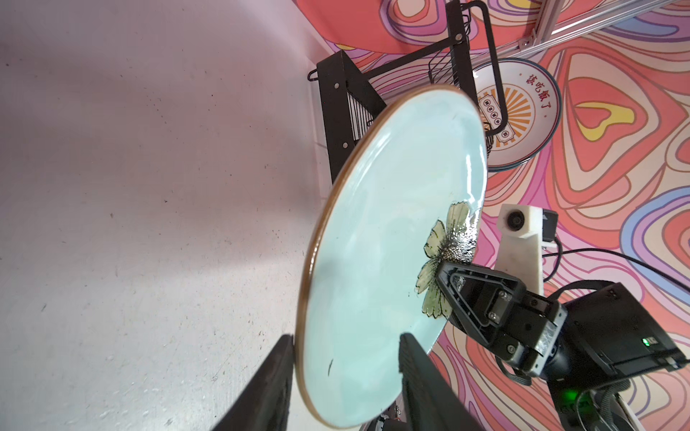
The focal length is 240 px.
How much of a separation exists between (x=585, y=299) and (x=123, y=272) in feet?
1.348

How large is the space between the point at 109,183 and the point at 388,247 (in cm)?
19.6

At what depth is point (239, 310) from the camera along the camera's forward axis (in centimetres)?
24.3

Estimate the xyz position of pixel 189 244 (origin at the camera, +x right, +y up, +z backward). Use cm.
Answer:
(-13.7, -2.7, -21.1)

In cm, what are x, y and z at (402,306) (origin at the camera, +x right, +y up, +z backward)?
(4.0, -6.4, -17.5)

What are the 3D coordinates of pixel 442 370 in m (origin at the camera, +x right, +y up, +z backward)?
(0.272, -0.421, -0.682)

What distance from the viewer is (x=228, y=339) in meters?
0.228

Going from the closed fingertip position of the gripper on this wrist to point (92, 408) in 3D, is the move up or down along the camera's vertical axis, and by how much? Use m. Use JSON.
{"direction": "down", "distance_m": 0.062}

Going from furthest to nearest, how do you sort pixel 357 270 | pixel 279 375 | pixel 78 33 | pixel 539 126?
pixel 539 126, pixel 78 33, pixel 357 270, pixel 279 375

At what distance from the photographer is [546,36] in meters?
0.594

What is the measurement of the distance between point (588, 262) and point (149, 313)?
2.622 feet

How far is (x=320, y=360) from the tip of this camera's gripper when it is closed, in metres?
0.017

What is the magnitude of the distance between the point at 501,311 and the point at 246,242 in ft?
0.851

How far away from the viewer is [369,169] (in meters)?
0.096

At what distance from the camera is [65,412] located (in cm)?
13.8

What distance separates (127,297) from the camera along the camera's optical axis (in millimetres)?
169

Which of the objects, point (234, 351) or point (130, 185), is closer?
point (130, 185)

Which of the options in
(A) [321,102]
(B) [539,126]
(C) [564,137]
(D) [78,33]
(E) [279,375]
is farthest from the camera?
(C) [564,137]

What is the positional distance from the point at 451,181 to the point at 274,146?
23.2cm

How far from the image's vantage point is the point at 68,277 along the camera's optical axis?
146 millimetres

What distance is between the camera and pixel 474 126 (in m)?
0.155

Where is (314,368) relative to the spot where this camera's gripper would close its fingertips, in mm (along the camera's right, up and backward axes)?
(-13, -10, -4)

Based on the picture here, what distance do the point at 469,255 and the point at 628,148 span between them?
0.627 m

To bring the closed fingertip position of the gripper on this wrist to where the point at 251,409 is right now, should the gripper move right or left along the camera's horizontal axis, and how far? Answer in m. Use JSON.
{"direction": "left", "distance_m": 0.024}

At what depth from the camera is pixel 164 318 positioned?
18.6 centimetres

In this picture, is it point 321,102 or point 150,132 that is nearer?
point 150,132

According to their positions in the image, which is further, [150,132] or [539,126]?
[539,126]
